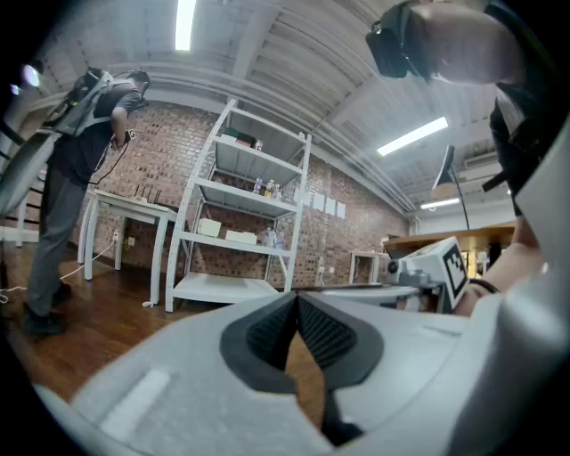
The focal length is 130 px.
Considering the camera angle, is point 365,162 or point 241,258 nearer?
point 241,258

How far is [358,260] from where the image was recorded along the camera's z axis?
2.27 meters

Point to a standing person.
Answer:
(71, 177)

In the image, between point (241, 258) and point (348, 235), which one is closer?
point (241, 258)

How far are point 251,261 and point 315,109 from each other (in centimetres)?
246.2

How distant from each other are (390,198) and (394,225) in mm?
806

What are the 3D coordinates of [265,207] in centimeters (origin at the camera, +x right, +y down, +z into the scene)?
(-21.8, -18.9, 133.5)

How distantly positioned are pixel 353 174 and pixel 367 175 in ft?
1.10

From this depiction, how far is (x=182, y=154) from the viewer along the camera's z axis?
1.25 meters

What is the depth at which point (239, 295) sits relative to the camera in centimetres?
95.1

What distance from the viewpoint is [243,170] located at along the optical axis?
141.0 cm

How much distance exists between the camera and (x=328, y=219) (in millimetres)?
2111

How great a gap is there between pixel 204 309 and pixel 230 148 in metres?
1.38

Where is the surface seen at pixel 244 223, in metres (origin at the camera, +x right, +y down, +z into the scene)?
(-0.503, -0.042, 1.530)

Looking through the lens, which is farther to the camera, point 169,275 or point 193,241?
point 193,241

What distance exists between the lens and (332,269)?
81.61 inches

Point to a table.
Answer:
(124, 209)

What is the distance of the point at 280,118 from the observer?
5.994 ft

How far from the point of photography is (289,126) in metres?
1.94
